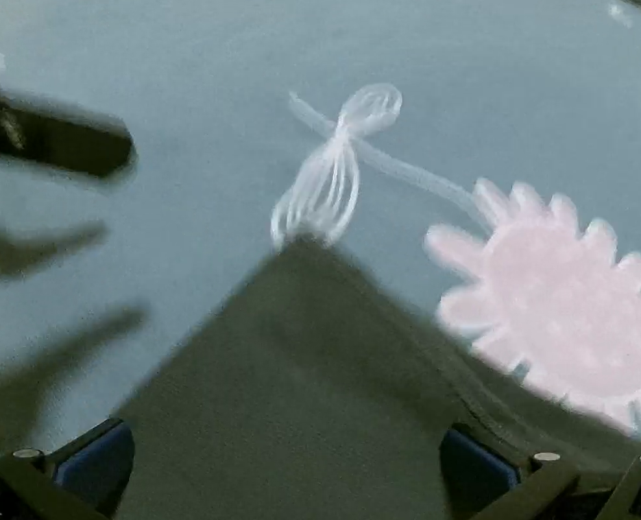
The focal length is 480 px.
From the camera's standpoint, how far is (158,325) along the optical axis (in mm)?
175

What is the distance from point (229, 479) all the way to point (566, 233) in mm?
193

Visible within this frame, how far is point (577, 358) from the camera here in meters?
0.17

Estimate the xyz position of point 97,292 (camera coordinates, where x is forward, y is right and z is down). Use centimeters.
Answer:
(18.3, -9.1, 1.2)

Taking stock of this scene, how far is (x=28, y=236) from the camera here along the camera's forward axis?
7.91 inches

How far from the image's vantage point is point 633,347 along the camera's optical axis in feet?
0.59

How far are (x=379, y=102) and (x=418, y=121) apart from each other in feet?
0.09

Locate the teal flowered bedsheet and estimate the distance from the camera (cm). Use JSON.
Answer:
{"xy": [207, 49], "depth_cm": 32.1}

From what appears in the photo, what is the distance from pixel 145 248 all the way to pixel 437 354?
127 millimetres

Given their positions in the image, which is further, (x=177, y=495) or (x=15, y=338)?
(x=15, y=338)

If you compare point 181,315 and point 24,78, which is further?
point 24,78

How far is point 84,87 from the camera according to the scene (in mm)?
290

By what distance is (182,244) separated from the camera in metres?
0.20

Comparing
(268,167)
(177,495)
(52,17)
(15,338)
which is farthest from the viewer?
(52,17)

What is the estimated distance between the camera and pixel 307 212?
0.21m

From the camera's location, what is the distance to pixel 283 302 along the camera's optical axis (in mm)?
175

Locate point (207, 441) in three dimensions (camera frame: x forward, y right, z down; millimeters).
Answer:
(133, -33, 53)

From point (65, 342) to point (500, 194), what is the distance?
0.21 meters

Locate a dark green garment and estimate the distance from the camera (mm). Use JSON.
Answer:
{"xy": [299, 380], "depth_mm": 155}
